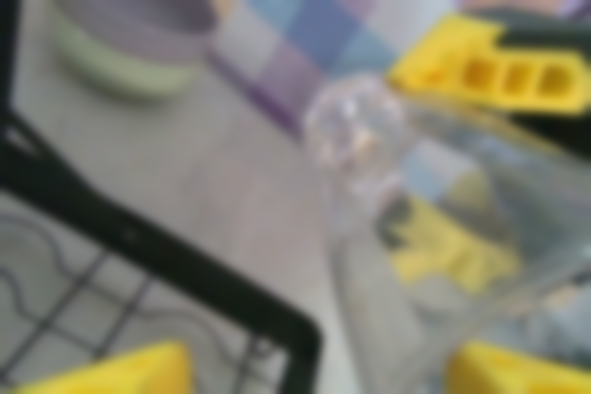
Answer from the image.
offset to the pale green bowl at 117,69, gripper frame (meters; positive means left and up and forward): (+0.19, +0.03, +0.33)
